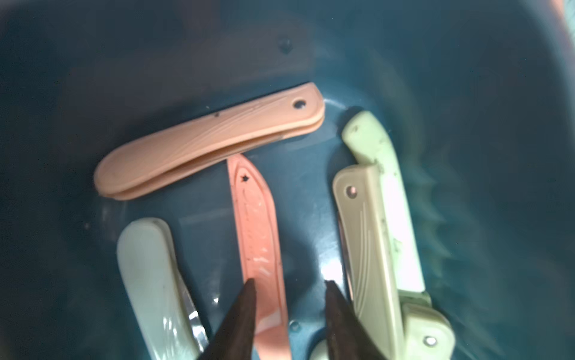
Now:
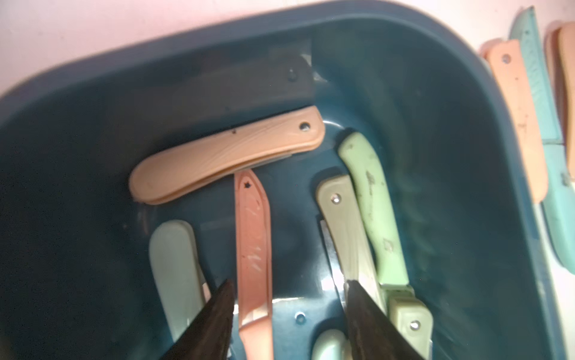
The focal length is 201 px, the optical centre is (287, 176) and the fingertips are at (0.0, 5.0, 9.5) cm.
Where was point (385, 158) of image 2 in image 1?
[396, 144]
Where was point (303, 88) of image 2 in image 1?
[298, 62]
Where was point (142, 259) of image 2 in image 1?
[109, 264]
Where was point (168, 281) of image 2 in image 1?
[141, 290]
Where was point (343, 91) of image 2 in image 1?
[346, 64]
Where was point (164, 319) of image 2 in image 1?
[139, 331]
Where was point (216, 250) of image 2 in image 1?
[198, 251]
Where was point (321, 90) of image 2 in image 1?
[320, 64]
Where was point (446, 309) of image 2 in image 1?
[468, 324]
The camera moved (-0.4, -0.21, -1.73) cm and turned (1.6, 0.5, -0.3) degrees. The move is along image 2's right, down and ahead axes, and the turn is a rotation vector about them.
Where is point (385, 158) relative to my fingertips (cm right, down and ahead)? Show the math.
Match in image 1: (396, 144)
Lens distortion: small
Without the rotation = (396, 144) rotated by (-1.6, -0.5, 0.3) degrees = (393, 150)
Parallax in x = 393 - 385 = 8 px, too small to triangulate
Estimated depth ≈ 11.4 cm
Right of the camera = (x - centre x) · depth / focal length = (385 - 287) · 11.4 / 201 = 5.6 cm
Down from the camera = (y - centre y) · depth / focal length = (158 - 176) · 11.4 / 201 = -1.0 cm
From the fingertips = (right, down, depth) - fingertips = (5.6, -1.0, 11.4) - (0.0, 5.0, 9.5) = (5.6, -6.0, 1.9) cm
Would the fingertips close on that exact spot? no
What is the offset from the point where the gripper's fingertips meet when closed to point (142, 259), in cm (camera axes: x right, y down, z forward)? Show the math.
Match in image 1: (109, 264)
Lens distortion: small
Without the rotation = (109, 264) rotated by (-1.6, -0.5, 0.3) degrees = (103, 271)
Parallax in x = 103 - 142 = -39 px
Pixels from centre = 103 - 287 = -184 px
Depth = (focal length · move right - pixels from centre · move ahead) / parallax = (201 · (-0.4) - (-184) · (-1.73)) / (-39) = (-80.4 - 318.32) / (-39) = -398.72 / (-39) = 10.2 cm
Right of the camera ≈ -7.4 cm
Down from the camera ≈ 3.9 cm
From the fingertips = (right, down, depth) - fingertips = (-7.4, 3.9, 10.2) - (0.0, 5.0, 9.5) = (-7.4, -1.1, 0.7) cm
Would the fingertips close on that exact spot? no
